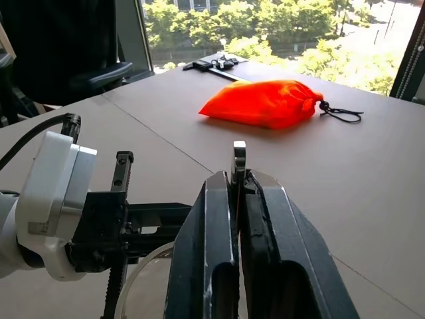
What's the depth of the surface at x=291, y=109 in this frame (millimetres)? 443
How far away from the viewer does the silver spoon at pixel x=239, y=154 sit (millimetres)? 83
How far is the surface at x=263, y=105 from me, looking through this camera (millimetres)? 454
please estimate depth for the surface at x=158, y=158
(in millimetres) 406
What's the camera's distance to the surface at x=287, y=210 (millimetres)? 69
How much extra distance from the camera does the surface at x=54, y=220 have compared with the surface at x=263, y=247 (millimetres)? 64
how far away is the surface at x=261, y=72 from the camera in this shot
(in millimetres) 677
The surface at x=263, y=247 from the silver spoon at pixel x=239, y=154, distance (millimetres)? 31
